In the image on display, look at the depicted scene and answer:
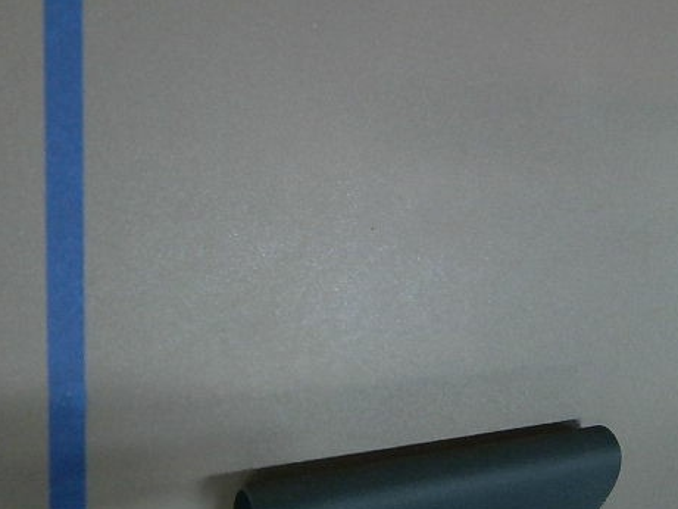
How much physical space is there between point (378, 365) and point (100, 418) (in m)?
0.10

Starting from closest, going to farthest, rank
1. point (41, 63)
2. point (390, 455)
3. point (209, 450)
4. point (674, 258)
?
point (41, 63), point (209, 450), point (390, 455), point (674, 258)

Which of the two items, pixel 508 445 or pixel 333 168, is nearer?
pixel 333 168

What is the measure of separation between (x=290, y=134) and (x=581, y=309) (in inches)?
6.25

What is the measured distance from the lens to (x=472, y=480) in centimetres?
26.0

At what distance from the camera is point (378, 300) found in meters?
0.25

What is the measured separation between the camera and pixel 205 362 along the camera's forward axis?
0.739ft

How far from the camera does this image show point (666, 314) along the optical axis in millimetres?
331

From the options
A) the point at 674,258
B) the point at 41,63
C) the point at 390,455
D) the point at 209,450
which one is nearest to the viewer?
the point at 41,63

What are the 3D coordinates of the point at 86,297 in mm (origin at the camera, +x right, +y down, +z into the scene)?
(-76, 13, 207)

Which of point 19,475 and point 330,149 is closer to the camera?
point 19,475

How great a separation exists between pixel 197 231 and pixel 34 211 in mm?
48

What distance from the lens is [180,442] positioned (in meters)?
0.22

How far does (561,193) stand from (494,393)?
0.09 metres

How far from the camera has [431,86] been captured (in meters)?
0.26

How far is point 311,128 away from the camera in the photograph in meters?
0.24

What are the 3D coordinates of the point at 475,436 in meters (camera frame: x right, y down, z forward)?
(0.058, 0.077, 0.280)

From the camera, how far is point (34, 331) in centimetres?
20.1

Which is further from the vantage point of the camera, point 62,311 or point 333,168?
point 333,168

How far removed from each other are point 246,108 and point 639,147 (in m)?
0.19

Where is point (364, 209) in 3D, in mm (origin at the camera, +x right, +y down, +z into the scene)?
(9, -16, 249)

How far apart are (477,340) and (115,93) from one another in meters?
0.16

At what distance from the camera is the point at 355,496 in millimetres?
236
